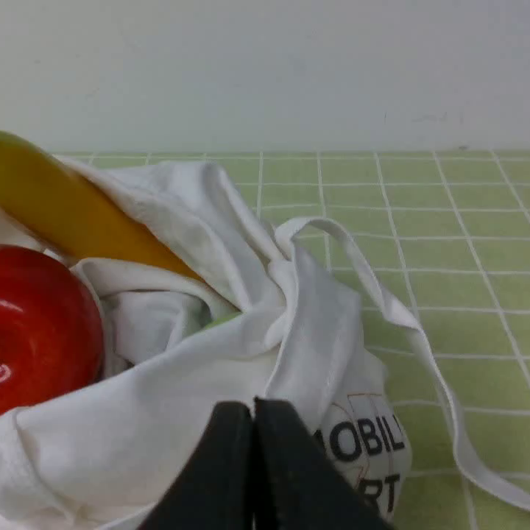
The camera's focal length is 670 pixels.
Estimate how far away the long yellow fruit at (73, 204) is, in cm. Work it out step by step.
Actual span: about 3.4 cm
Edge pixels: (45, 243), (91, 182)
Apparent span = sqrt((91 - 45)^2 + (243 - 182)^2) = 76 px
Depth = focal length * actual span / apparent span = 670 * 3.4 / 76 = 30.0 cm
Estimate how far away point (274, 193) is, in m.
0.471
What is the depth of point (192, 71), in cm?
51.8
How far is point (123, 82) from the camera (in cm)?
52.5
